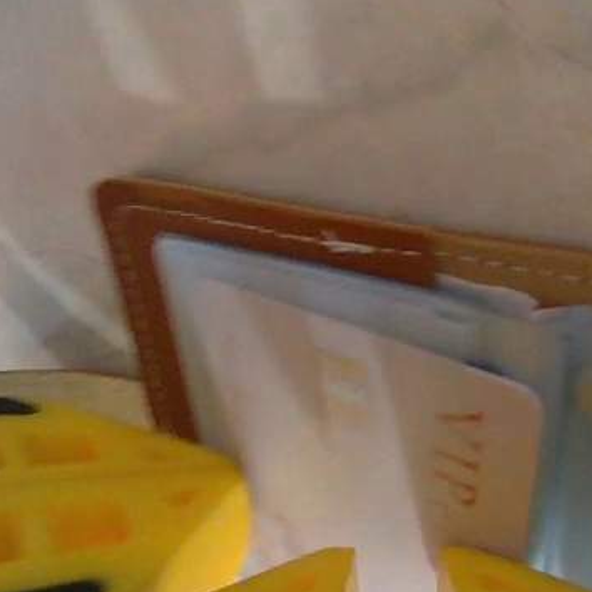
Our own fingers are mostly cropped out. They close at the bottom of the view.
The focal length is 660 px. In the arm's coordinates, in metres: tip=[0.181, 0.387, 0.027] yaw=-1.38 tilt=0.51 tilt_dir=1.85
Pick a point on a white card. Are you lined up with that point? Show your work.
White card: at (388, 449)
Going straight down, the gripper lands at: (410, 561)
Offset right in the image ≈ -0.003 m
Offset up in the image ≈ 0.020 m
Image right, in the arm's axes = (cos(yaw), sin(yaw)) = (cos(-1.38), sin(-1.38)) = (0.190, -0.982)
Image up, in the arm's axes = (-sin(yaw), cos(yaw)) = (0.982, 0.190)
Move = offset right × image right + offset up × image up = -0.003 × (0.190, -0.982) + 0.020 × (0.982, 0.190) = (0.019, 0.007) m
New position = tip + move = (0.181, 0.387) + (0.019, 0.007) = (0.200, 0.394) m
Distance to move = √(0.019² + 0.007²) = 0.02025 m
Lined up (within 0.02 m)? 0.02025 ≥ 0.02, so no
